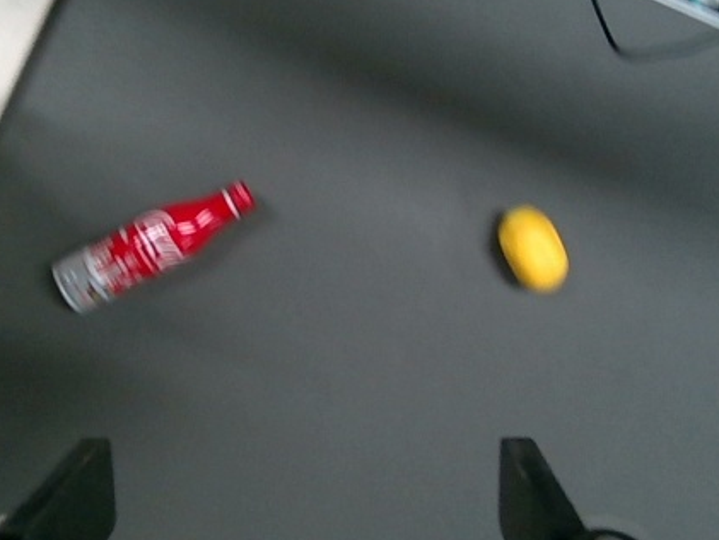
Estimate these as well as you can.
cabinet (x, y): No cabinet in this image
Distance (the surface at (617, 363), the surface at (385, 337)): 24.6 centimeters
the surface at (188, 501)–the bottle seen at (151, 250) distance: 25.5 centimeters
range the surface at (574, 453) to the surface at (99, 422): 48.0 centimeters
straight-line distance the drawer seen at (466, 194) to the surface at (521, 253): Not in view
